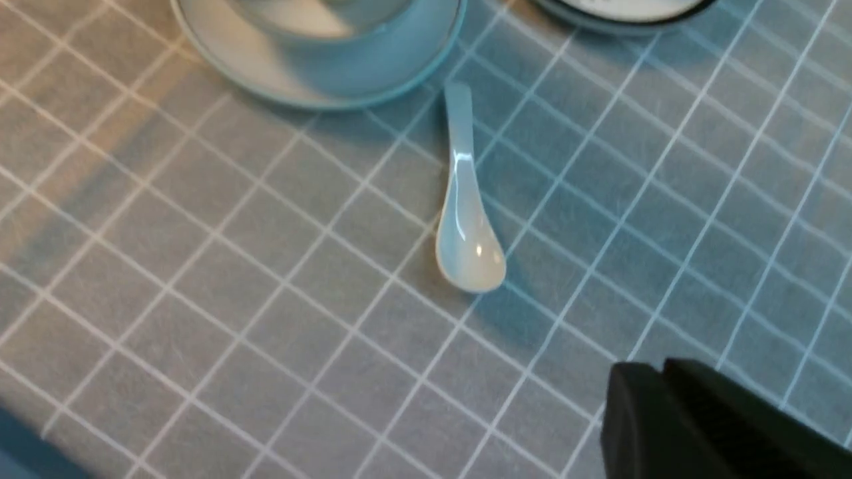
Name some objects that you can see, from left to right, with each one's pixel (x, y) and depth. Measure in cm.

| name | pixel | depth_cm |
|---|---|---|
| white plate | [371, 70] | 36.9 |
| white spoon | [469, 255] | 35.4 |

